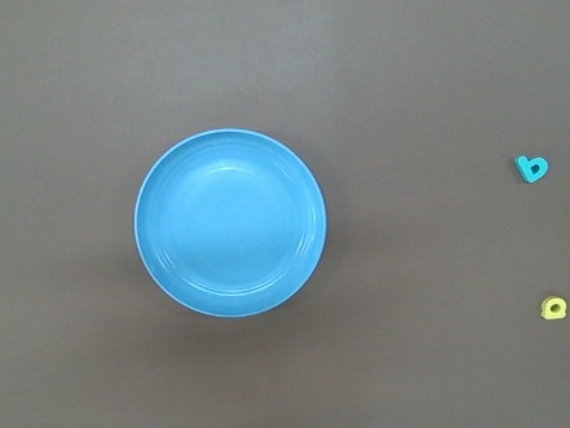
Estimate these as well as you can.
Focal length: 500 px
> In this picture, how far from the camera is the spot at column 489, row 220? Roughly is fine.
56 centimeters
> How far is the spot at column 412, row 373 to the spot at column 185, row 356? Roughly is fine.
27 centimeters
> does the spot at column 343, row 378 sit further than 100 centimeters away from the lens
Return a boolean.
false
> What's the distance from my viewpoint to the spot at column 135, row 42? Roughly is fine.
50 centimeters
